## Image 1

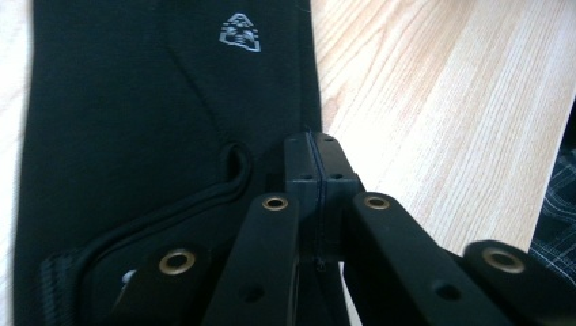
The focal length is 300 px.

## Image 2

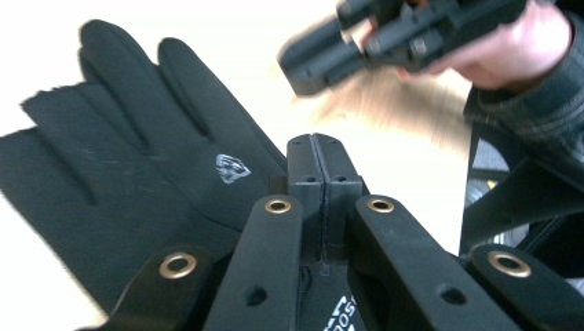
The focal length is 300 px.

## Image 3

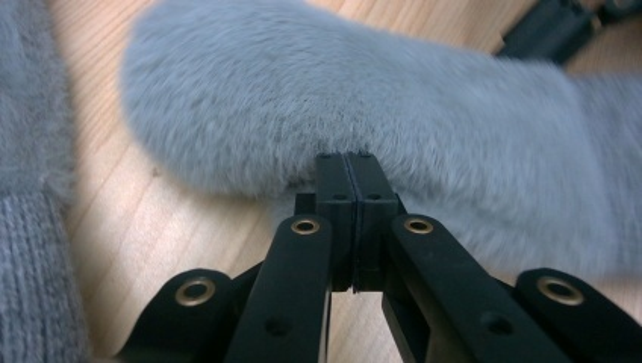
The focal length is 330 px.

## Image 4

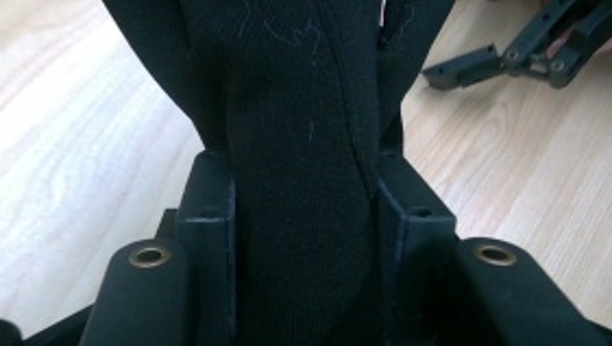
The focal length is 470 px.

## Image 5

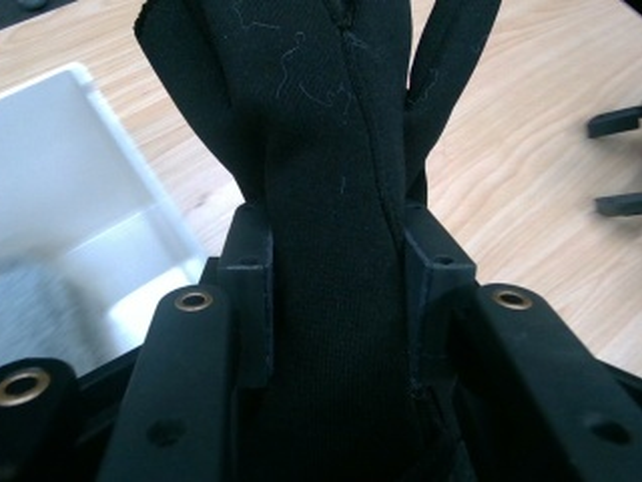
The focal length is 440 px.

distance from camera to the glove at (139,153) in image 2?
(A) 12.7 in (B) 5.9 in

B

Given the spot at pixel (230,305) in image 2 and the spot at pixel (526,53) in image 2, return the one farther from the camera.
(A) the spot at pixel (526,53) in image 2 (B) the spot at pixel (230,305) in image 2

A

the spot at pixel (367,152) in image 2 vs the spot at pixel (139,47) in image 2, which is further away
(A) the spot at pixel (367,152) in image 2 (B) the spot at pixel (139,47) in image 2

A

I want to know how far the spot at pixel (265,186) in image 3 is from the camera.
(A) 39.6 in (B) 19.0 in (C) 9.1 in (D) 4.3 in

D

